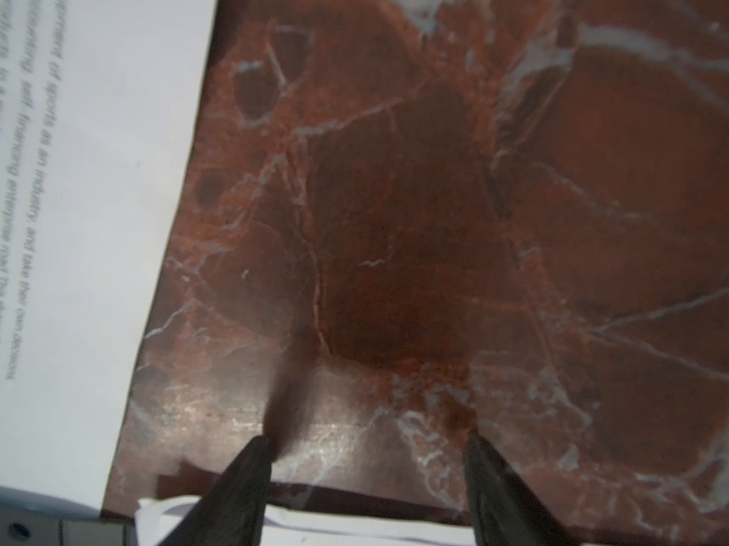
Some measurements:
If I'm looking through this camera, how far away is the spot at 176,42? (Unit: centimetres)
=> 7.3 centimeters
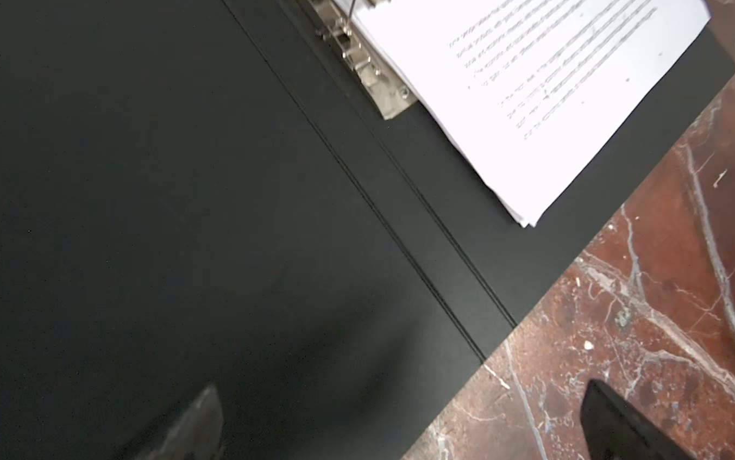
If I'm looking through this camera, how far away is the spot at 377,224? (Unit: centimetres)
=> 15.9 centimeters
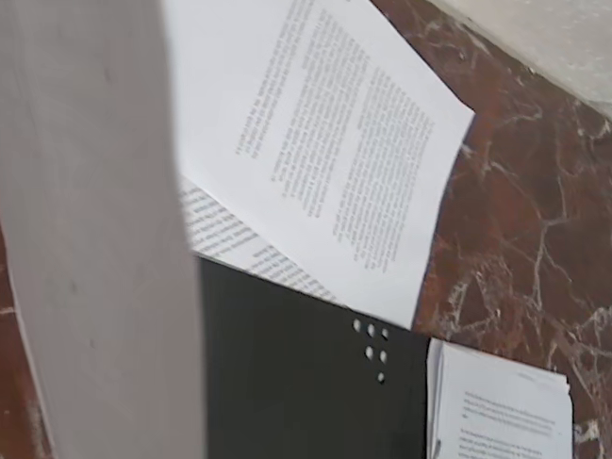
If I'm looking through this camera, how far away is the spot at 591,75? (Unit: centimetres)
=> 77.8 centimeters
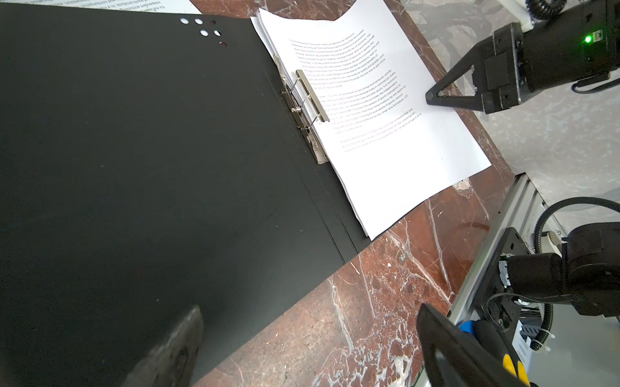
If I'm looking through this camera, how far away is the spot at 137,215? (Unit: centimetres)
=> 16.4 centimeters
